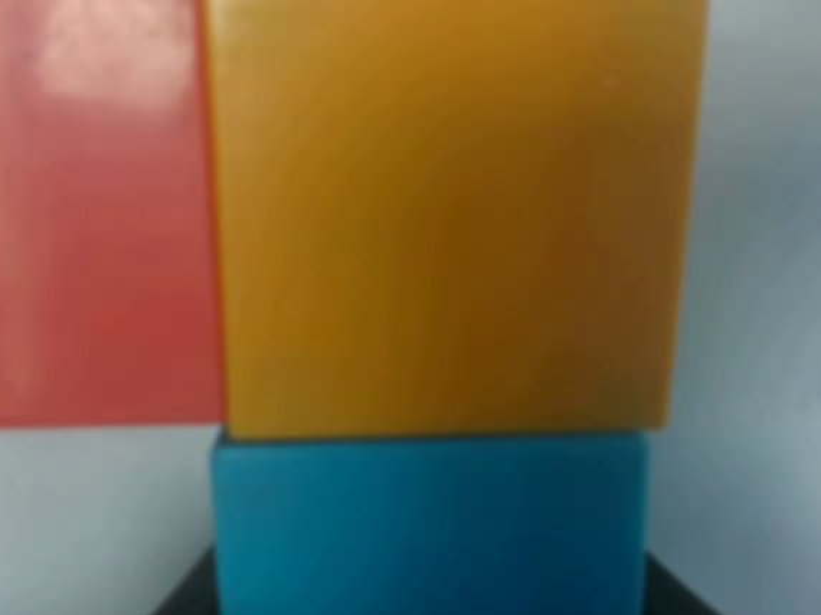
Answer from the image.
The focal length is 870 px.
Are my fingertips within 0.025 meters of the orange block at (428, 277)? No
